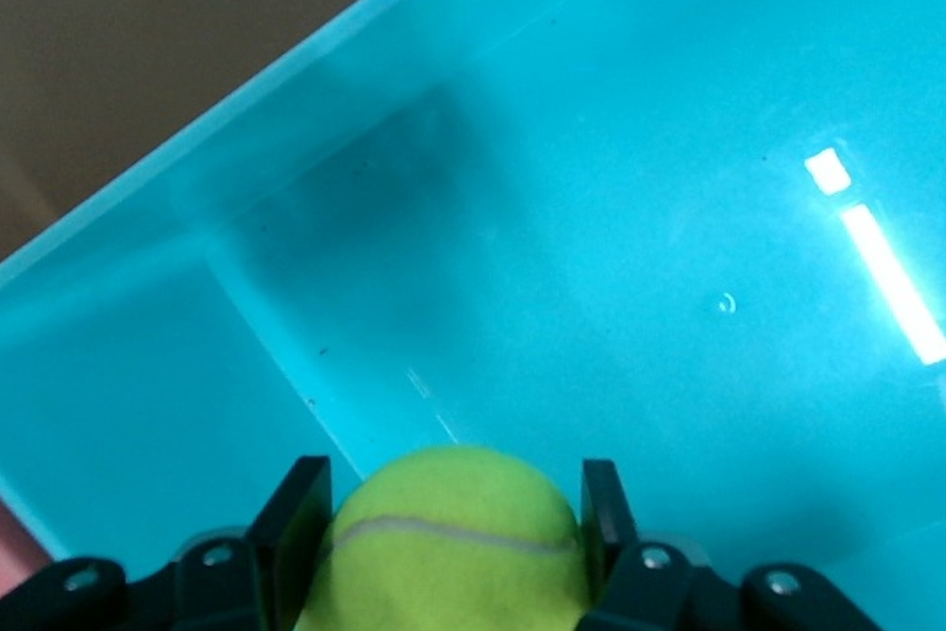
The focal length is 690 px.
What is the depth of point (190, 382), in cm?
21.0
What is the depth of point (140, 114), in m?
0.23
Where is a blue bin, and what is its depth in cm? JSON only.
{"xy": [671, 181], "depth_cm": 21.8}
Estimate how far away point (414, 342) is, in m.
0.24
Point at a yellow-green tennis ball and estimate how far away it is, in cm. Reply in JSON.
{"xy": [451, 568], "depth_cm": 12.2}
